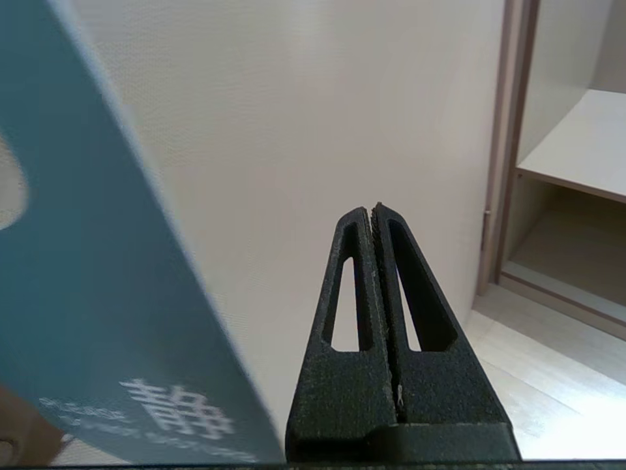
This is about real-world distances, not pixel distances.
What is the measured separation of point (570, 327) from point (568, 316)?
2.8 cm

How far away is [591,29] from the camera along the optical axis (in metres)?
0.923

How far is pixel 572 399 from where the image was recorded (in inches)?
35.15

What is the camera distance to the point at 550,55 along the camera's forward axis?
32.27 inches

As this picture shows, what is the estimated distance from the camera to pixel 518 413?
35.22 inches

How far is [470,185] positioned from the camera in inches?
31.29

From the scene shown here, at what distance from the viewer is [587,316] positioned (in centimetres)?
98.9

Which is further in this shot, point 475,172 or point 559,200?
point 559,200

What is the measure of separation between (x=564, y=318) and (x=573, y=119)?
49.2 centimetres

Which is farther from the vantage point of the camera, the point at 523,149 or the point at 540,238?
the point at 540,238

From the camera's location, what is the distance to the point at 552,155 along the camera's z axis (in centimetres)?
92.7

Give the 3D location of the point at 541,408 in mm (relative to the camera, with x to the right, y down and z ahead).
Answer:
(501, 380, 893)

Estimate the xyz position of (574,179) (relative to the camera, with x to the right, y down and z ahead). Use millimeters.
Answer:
(549, -116, 857)

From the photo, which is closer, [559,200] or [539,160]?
[539,160]

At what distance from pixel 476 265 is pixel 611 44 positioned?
0.638 metres

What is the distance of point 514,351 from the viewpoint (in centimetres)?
99.0

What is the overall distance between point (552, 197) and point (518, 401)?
587mm

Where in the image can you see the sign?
(77, 260)
